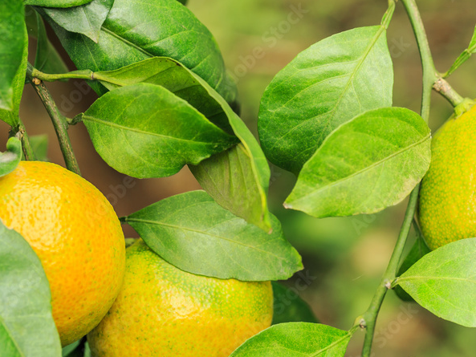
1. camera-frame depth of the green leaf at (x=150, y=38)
11.4 inches
